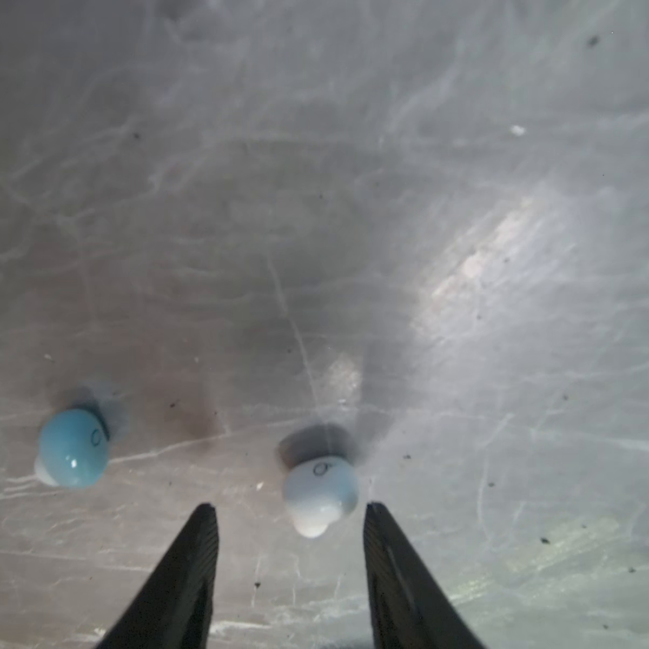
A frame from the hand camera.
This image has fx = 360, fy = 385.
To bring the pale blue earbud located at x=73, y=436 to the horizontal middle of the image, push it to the right.
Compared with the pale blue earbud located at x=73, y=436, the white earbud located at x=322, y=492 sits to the right in the photo.
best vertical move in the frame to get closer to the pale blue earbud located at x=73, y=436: up
